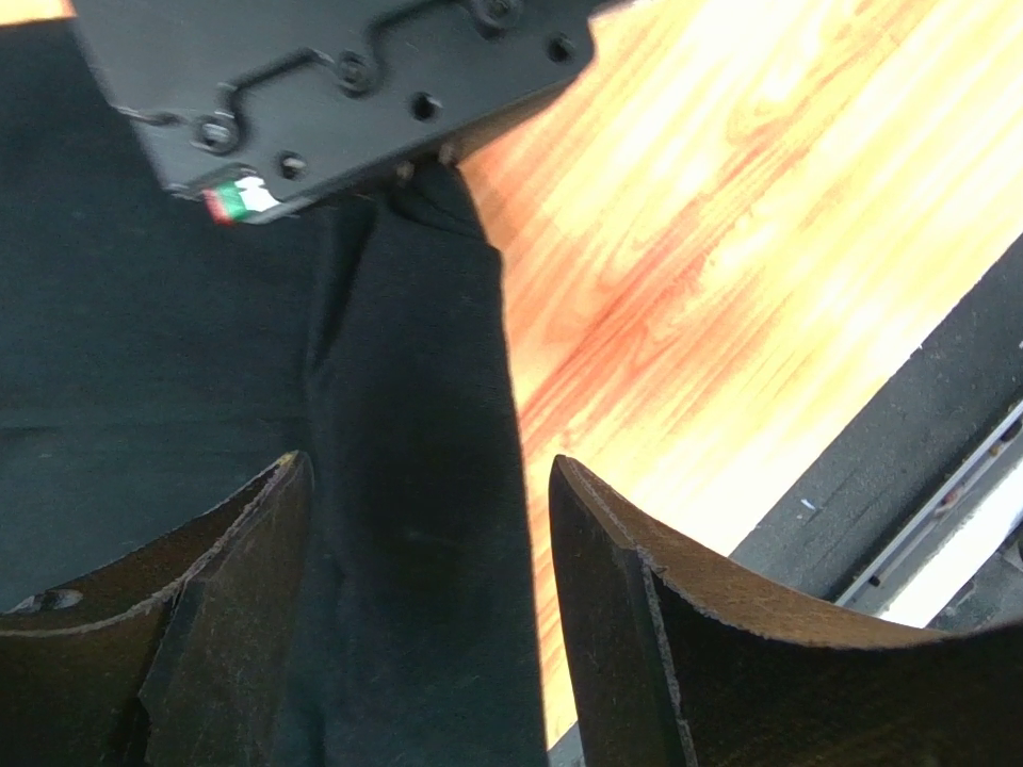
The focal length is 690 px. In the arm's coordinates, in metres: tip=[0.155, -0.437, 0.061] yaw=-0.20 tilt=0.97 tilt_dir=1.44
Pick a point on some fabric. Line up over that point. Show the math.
Fabric: at (43, 355)
Going straight down, the gripper lands at: (445, 473)
Gap right in the image ≈ -0.117 m
Gap up in the image ≈ 0.032 m
Image right, in the arm's axes = (cos(yaw), sin(yaw)) = (cos(-0.20), sin(-0.20)) = (0.980, -0.199)
Image up, in the arm's axes = (-sin(yaw), cos(yaw)) = (0.199, 0.980)
Move = gap right × image right + gap up × image up = -0.117 × (0.980, -0.199) + 0.032 × (0.199, 0.980) = (-0.108, 0.055) m
New position = tip + move = (0.155, -0.437) + (-0.108, 0.055) = (0.047, -0.382) m
Length of the move = √((-0.108)² + 0.055²) = 0.121 m
Lined up before moving (within 0.02 m)? 0.121 ≥ 0.02, so no
